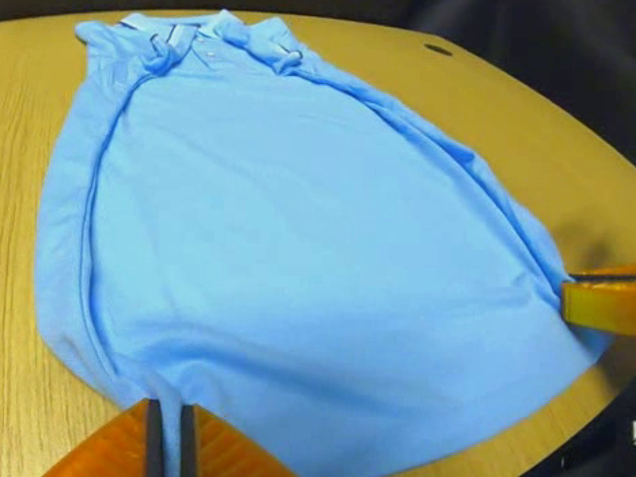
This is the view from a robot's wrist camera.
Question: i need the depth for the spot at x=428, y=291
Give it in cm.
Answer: 21.8 cm

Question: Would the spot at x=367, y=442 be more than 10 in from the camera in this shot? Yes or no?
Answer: No

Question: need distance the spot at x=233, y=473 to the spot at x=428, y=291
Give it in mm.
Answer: 148 mm

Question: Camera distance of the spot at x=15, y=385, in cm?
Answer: 12.1 cm

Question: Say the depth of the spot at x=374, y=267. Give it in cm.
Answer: 22.1 cm

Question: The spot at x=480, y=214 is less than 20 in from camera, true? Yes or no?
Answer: Yes

